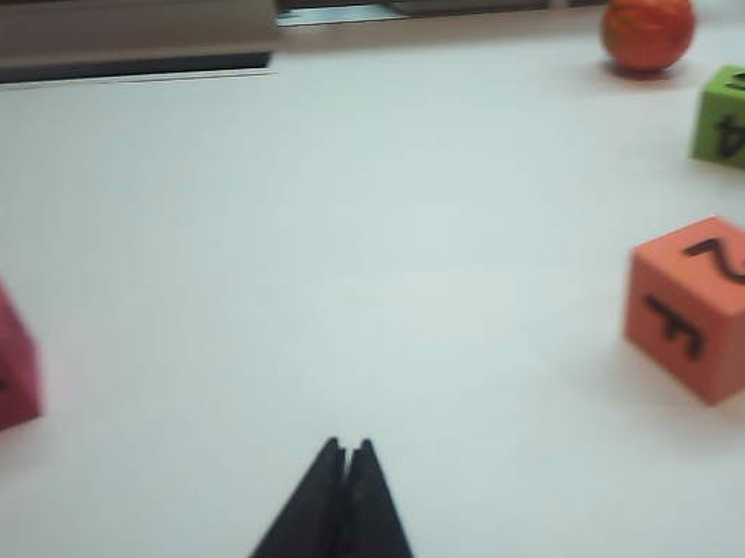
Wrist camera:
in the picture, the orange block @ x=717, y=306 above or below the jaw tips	Above
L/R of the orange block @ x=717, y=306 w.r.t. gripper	Right
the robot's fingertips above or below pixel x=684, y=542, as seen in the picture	Above
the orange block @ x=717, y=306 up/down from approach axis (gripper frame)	7.5 cm down
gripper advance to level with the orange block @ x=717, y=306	13.0 cm
